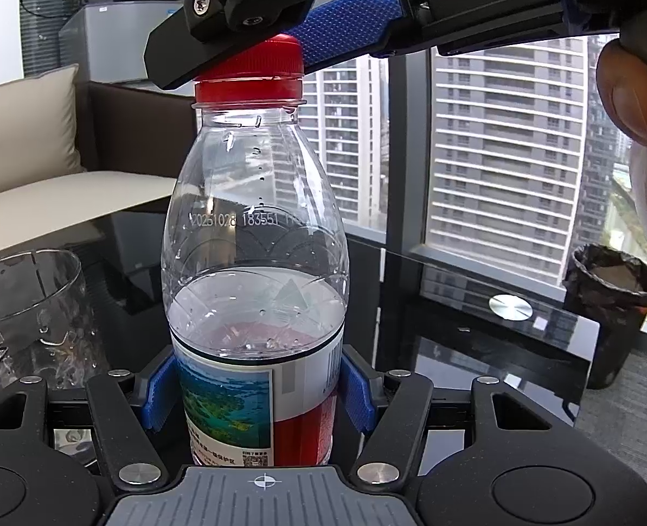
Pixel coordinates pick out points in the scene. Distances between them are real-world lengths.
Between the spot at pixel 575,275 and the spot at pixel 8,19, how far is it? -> 2048 millimeters
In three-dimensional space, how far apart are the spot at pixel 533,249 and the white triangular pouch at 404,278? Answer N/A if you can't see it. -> N/A
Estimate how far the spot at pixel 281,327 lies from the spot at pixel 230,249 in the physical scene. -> 23 millimeters
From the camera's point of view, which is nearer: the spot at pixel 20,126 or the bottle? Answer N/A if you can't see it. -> the bottle
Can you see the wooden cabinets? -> no
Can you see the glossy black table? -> yes
